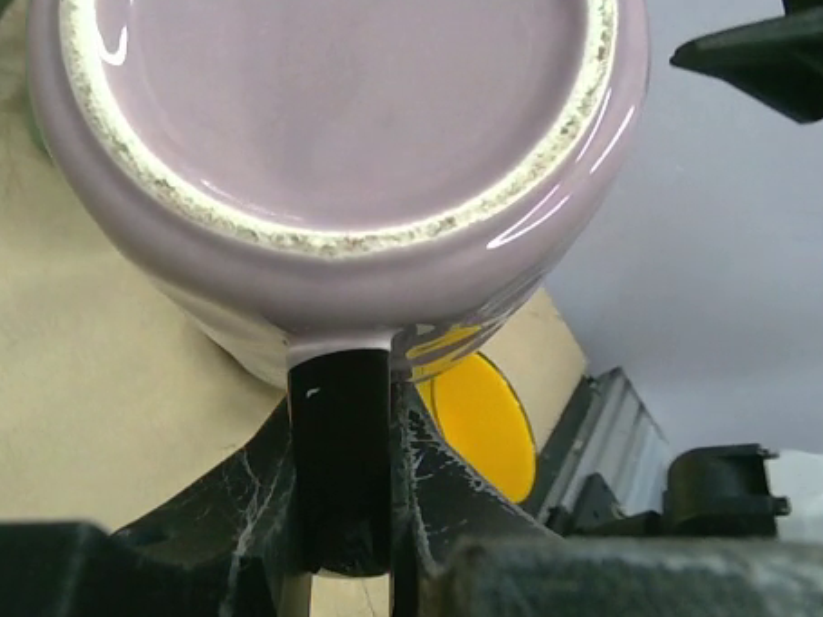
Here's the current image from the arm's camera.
> Sweeping a ruler's edge top-to-bottom across the picture, which object does it meet first, the black handle or the lilac mug?
The lilac mug.
> If objects in the photo were listed from top to bottom, which of the black handle or the lilac mug would come earlier?
The lilac mug.
